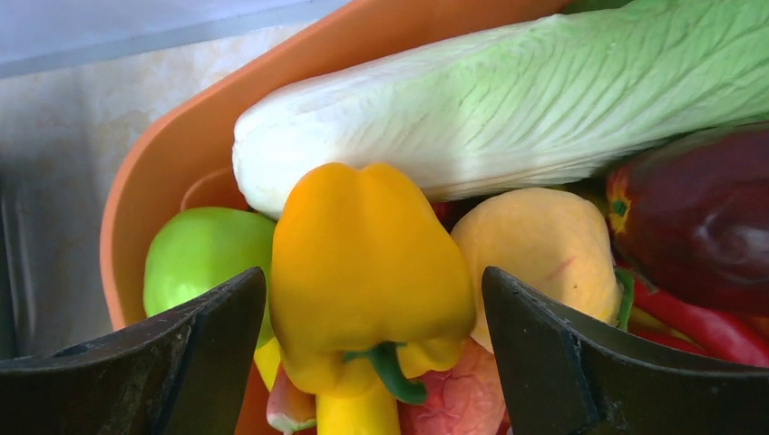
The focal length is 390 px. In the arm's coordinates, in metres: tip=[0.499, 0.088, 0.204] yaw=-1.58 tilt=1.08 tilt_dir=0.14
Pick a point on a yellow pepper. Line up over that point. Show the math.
Yellow pepper: at (364, 244)
Where the gripper would land: (374, 274)
Gap right in the picture ~ 0.002 m
Gap up in the picture ~ 0.009 m
Picture right, in the arm's axes = (cos(yaw), sin(yaw)) = (cos(-1.58), sin(-1.58)) = (-0.009, -1.000)
Picture up, in the arm's axes = (-sin(yaw), cos(yaw)) = (1.000, -0.009)
Move = gap right * picture right + gap up * picture up = 0.002 * (-0.009, -1.000) + 0.009 * (1.000, -0.009) = (0.009, -0.002) m
Target = tip + move = (0.499, 0.088) + (0.009, -0.002) = (0.508, 0.086) m
Distance to move = sqrt(0.009**2 + (-0.002)**2) = 0.009 m
Lined up already (within 0.02 m)? 0.009 < 0.02, so yes
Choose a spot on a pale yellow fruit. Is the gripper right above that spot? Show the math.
Pale yellow fruit: at (541, 244)
Where the gripper would land: (374, 274)
Gap right in the picture ~ 0.062 m
Gap up in the picture ~ 0.012 m
Picture right, in the arm's axes = (cos(yaw), sin(yaw)) = (cos(-1.58), sin(-1.58)) = (-0.009, -1.000)
Picture up, in the arm's axes = (-sin(yaw), cos(yaw)) = (1.000, -0.009)
Move = gap right * picture right + gap up * picture up = 0.062 * (-0.009, -1.000) + 0.012 * (1.000, -0.009) = (0.011, -0.062) m
Target = tip + move = (0.499, 0.088) + (0.011, -0.062) = (0.510, 0.026) m
Distance to move = sqrt(0.011**2 + (-0.062)**2) = 0.063 m
Lined up (within 0.02 m)? 0.063 >= 0.02, so no
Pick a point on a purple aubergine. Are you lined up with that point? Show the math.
Purple aubergine: at (703, 221)
Where the gripper would land: (374, 274)
Gap right in the picture ~ 0.114 m
Gap up in the picture ~ 0.017 m
Picture right, in the arm's axes = (cos(yaw), sin(yaw)) = (cos(-1.58), sin(-1.58)) = (-0.009, -1.000)
Picture up, in the arm's axes = (-sin(yaw), cos(yaw)) = (1.000, -0.009)
Move = gap right * picture right + gap up * picture up = 0.114 * (-0.009, -1.000) + 0.017 * (1.000, -0.009) = (0.016, -0.114) m
Target = tip + move = (0.499, 0.088) + (0.016, -0.114) = (0.515, -0.026) m
Distance to move = sqrt(0.016**2 + (-0.114)**2) = 0.115 m
Lined up (within 0.02 m)? 0.115 >= 0.02, so no
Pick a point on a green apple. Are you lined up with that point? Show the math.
Green apple: at (200, 256)
Where the gripper would land: (374, 274)
Gap right in the picture ~ -0.085 m
Gap up in the picture ~ 0.009 m
Picture right, in the arm's axes = (cos(yaw), sin(yaw)) = (cos(-1.58), sin(-1.58)) = (-0.009, -1.000)
Picture up, in the arm's axes = (-sin(yaw), cos(yaw)) = (1.000, -0.009)
Move = gap right * picture right + gap up * picture up = -0.085 * (-0.009, -1.000) + 0.009 * (1.000, -0.009) = (0.010, 0.085) m
Target = tip + move = (0.499, 0.088) + (0.010, 0.085) = (0.509, 0.173) m
Distance to move = sqrt(0.010**2 + 0.085**2) = 0.086 m
Lined up (within 0.02 m)? 0.086 >= 0.02, so no
